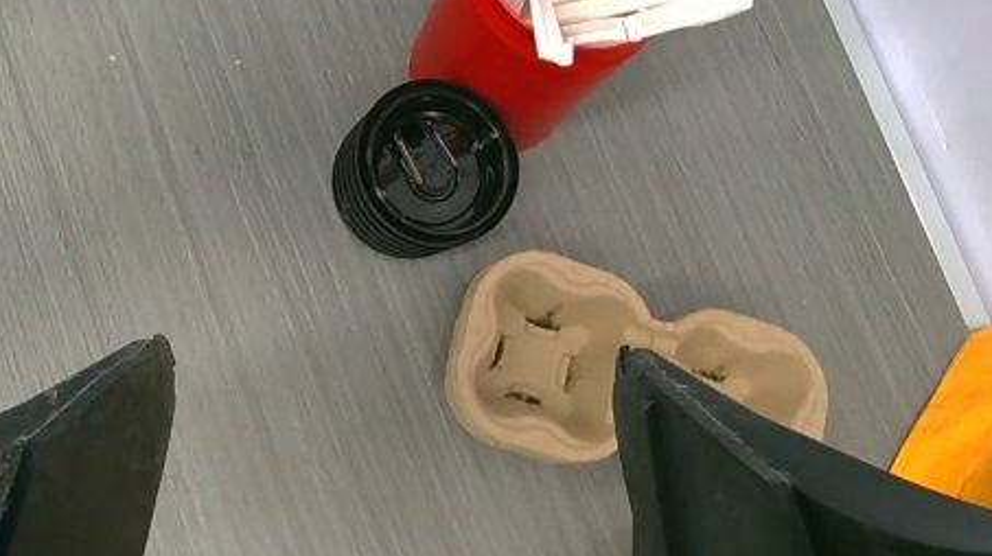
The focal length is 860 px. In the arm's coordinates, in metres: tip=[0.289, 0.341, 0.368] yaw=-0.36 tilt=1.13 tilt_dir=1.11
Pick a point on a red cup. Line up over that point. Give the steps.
Red cup: at (474, 42)
Going straight down, the gripper lands at: (273, 438)
Error right in the image ≈ 0.084 m
Error up in the image ≈ 0.192 m
Image right, in the arm's axes = (cos(yaw), sin(yaw)) = (cos(-0.36), sin(-0.36)) = (0.936, -0.352)
Image up, in the arm's axes = (-sin(yaw), cos(yaw)) = (0.352, 0.936)
Move = error right × image right + error up × image up = 0.084 × (0.936, -0.352) + 0.192 × (0.352, 0.936) = (0.146, 0.150) m
Target = tip + move = (0.289, 0.341) + (0.146, 0.150) = (0.435, 0.491) m
Distance to move = √(0.146² + 0.150²) = 0.209 m
Lined up already (within 0.02 m)? 0.209 ≥ 0.02, so no
